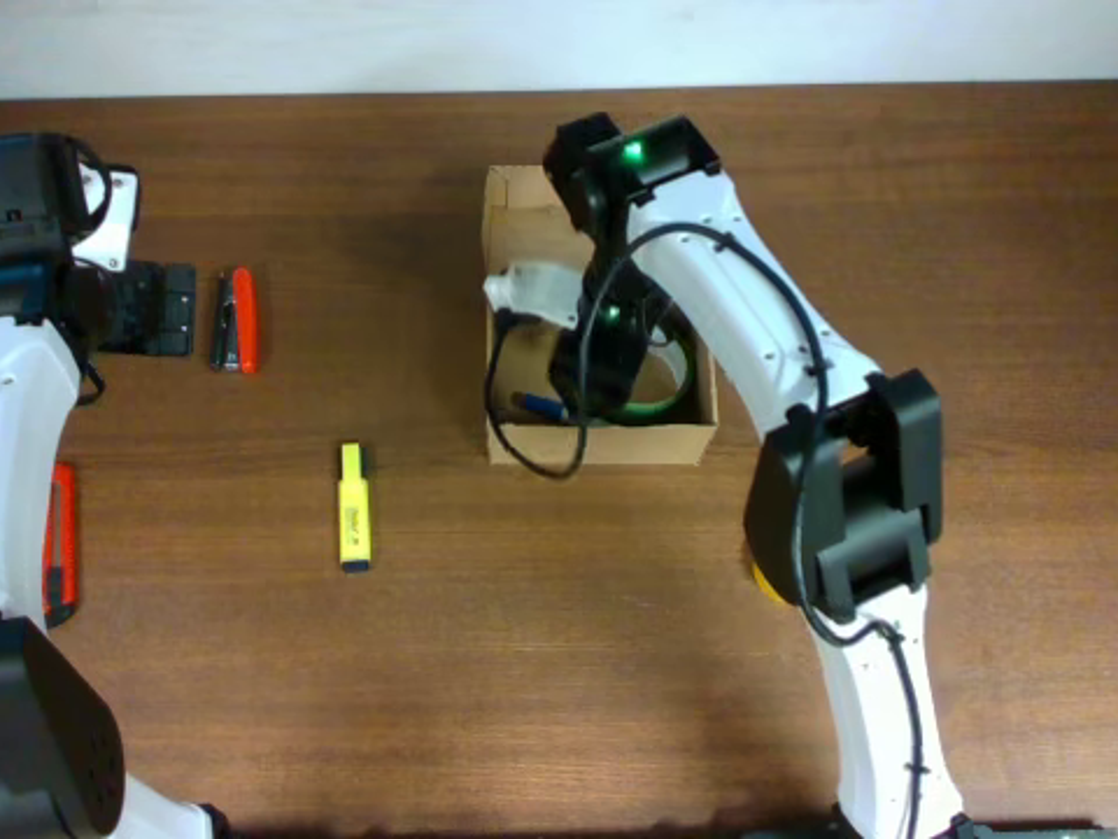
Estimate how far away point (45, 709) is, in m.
0.428
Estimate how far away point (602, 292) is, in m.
0.764
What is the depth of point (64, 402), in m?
0.555
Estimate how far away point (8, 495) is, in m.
0.478
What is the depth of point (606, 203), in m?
0.659
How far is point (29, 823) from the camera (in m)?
0.452
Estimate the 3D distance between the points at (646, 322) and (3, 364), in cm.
43.8
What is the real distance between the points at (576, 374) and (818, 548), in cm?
28.9
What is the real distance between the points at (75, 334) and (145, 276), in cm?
17.0
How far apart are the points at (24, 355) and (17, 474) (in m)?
0.068
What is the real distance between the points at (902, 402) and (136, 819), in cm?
46.3
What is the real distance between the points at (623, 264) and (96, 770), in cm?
44.7
